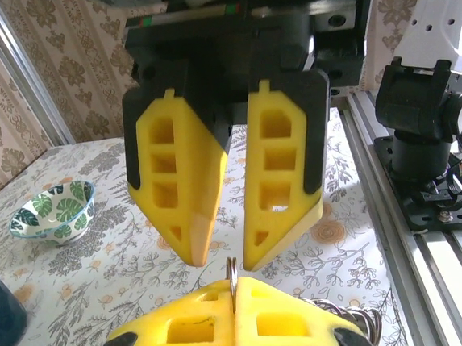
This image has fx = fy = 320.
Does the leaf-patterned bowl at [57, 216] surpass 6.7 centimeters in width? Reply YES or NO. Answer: YES.
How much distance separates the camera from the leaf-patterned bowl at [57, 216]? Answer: Roughly 49.7 centimeters.
